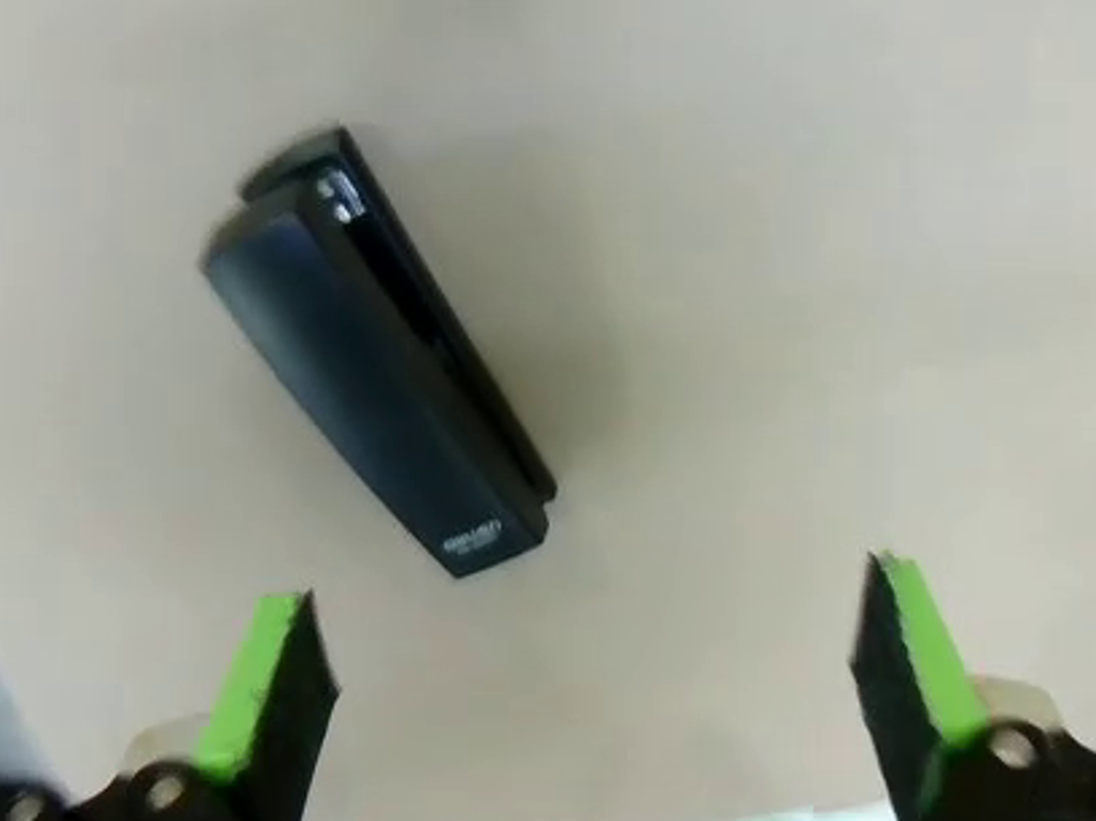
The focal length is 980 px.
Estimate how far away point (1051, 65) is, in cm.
23.2
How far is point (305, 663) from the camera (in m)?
0.125
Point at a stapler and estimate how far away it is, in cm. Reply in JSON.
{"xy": [381, 356], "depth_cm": 21.7}
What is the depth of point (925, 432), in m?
0.267
